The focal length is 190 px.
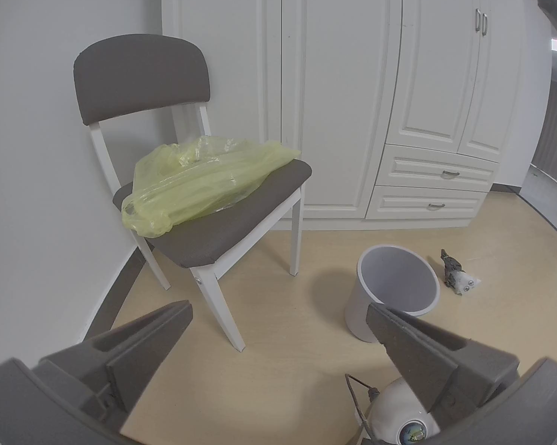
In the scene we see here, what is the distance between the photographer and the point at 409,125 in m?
0.593

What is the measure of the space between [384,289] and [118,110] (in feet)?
3.035

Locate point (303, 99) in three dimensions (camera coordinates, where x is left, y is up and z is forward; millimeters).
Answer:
(-84, 407, 563)

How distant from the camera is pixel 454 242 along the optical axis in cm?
82.7

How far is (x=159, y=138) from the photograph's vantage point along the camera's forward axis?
0.779 m

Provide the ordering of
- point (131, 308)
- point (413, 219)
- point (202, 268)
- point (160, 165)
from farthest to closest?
point (413, 219)
point (131, 308)
point (160, 165)
point (202, 268)

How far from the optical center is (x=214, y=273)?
0.957 ft

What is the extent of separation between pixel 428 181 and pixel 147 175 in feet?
3.339

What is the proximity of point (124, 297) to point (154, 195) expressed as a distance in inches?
25.95

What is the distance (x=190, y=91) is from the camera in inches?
18.20

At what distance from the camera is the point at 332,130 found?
0.627 metres

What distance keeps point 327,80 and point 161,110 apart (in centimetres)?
76.1

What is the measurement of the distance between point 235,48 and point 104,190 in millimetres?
649

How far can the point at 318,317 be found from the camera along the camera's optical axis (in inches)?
23.51

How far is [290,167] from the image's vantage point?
1.455 ft

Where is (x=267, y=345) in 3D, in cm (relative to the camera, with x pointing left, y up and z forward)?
(3.4, -37.0, 52.9)

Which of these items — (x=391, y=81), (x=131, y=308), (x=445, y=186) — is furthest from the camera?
(x=445, y=186)

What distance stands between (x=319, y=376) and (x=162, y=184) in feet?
1.946

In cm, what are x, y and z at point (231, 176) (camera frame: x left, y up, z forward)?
(7.5, 7.2, 29.5)

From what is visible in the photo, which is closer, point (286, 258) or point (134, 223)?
point (134, 223)

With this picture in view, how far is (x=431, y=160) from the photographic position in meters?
0.669

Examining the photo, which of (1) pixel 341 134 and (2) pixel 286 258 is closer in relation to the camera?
(1) pixel 341 134

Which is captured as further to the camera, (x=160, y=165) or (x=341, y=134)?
(x=341, y=134)
